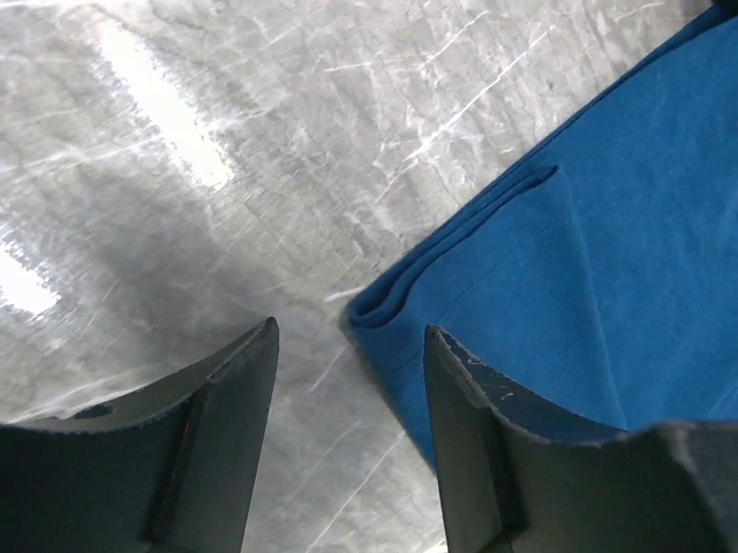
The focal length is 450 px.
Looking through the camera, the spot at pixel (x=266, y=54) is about 13.7 centimetres away.
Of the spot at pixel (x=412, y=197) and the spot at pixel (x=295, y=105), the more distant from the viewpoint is the spot at pixel (x=412, y=197).
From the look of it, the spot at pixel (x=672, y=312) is 24.9 centimetres from the camera.
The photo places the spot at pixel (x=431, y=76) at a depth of 16.3 centimetres.
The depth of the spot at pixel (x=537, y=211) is 19.0 centimetres.
